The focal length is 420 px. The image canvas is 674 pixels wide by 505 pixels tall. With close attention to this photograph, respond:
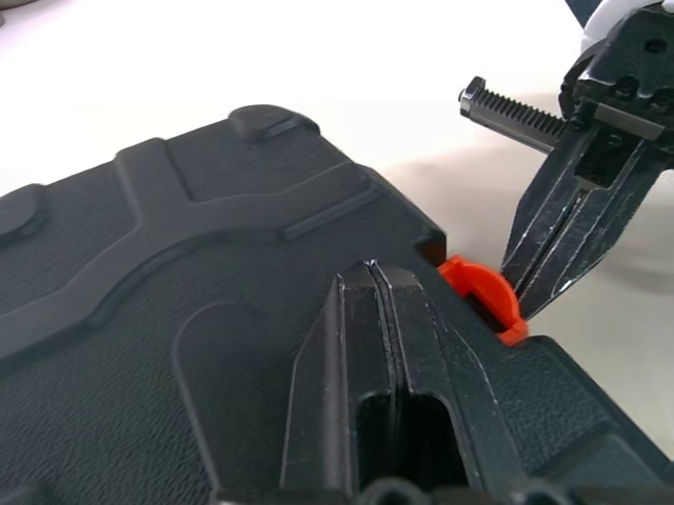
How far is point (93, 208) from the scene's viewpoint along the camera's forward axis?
13.9 centimetres

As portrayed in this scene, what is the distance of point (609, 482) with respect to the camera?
73mm

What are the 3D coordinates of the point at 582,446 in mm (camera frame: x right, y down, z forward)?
(47, 36, 77)

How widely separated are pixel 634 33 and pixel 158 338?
6.13 inches

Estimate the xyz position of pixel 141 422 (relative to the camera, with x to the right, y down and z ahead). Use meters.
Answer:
(-0.041, 0.035, 0.089)

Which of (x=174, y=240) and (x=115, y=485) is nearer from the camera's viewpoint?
(x=115, y=485)

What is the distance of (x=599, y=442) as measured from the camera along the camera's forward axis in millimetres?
78

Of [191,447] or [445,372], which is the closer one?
[445,372]

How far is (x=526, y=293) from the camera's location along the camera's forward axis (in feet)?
0.382

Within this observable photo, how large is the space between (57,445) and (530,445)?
95mm

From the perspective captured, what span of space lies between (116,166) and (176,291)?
73mm

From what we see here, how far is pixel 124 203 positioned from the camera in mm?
139

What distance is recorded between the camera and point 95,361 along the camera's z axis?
0.099 meters

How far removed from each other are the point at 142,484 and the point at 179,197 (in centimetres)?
8.3

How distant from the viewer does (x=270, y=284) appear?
0.358 feet

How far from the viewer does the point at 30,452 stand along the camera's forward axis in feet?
0.287

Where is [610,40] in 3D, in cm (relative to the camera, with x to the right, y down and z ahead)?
(8.2, -6.5, 12.2)

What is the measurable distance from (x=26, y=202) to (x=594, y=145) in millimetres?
187

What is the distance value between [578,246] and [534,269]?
0.046 feet

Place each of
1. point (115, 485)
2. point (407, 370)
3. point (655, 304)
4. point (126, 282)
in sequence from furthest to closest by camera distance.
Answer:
1. point (655, 304)
2. point (126, 282)
3. point (115, 485)
4. point (407, 370)

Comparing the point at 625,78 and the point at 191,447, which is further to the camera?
the point at 625,78

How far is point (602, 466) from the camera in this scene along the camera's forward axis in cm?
7.5

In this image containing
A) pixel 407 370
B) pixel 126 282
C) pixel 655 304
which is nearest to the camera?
pixel 407 370
